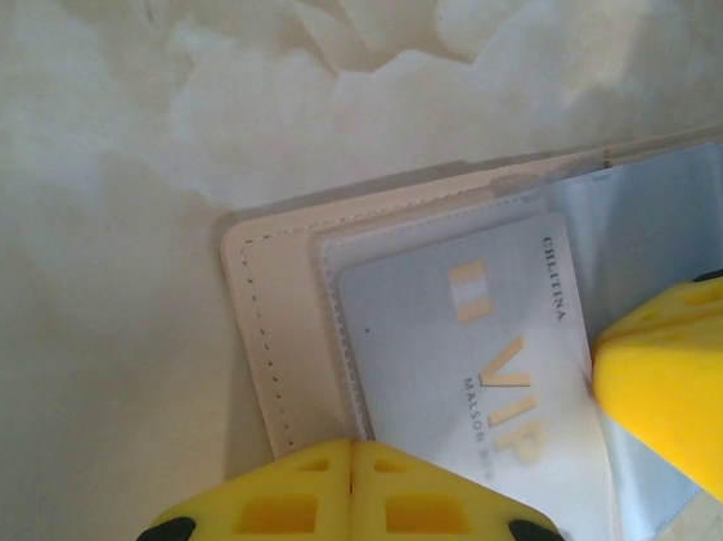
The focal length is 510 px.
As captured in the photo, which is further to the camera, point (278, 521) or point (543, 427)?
point (543, 427)

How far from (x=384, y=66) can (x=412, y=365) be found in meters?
0.06

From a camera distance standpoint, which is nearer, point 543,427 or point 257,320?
point 257,320

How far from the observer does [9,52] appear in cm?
7.1

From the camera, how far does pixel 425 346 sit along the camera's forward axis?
0.323ft

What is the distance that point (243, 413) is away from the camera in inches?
3.44

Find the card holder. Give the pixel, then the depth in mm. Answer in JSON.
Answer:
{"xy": [283, 315], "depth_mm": 89}

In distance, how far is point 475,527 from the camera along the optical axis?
62 millimetres

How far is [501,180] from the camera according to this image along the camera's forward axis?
0.12 meters

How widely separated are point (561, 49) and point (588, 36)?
1.1 cm

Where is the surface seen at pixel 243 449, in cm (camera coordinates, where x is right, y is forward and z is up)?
(-2.1, 8.7, -3.1)

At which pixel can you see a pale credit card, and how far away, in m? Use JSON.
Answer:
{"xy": [458, 356], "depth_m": 0.101}

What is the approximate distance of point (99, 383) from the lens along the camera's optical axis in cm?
7.6

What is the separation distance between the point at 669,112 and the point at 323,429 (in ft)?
0.44

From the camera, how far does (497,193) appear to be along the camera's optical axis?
4.44 inches

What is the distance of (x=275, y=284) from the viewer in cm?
8.9

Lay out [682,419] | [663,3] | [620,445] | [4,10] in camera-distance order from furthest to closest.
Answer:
1. [663,3]
2. [620,445]
3. [682,419]
4. [4,10]

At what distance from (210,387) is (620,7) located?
5.61 inches

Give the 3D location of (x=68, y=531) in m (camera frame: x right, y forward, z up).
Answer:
(-0.044, 0.074, -0.040)
